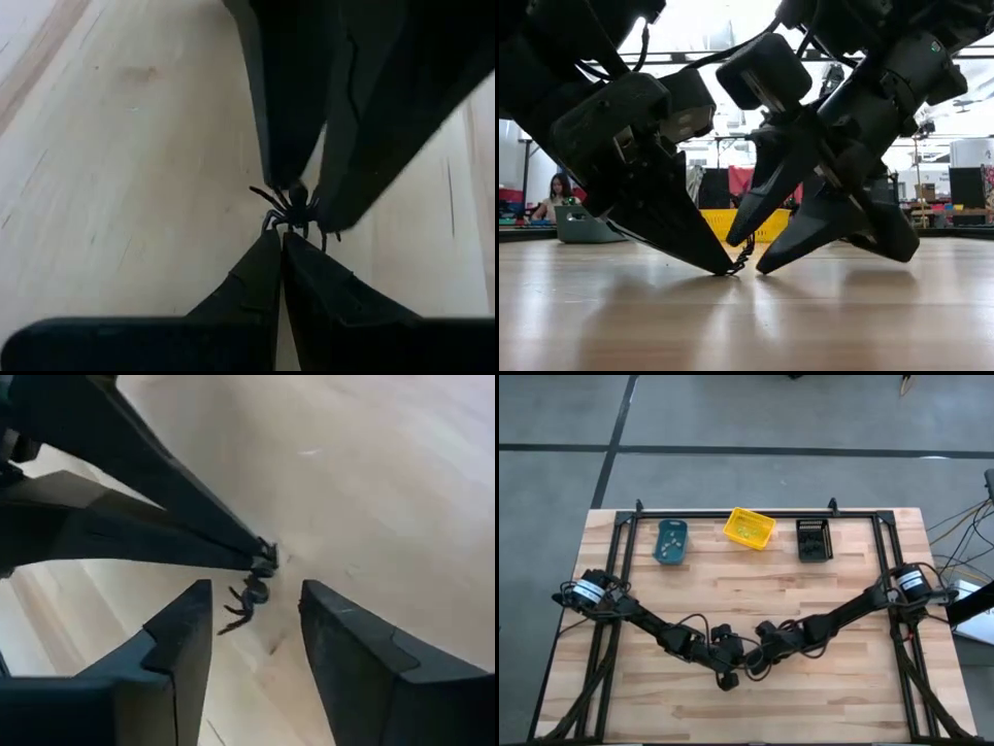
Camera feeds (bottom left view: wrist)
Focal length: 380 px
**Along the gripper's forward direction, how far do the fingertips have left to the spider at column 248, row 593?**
1.8 cm

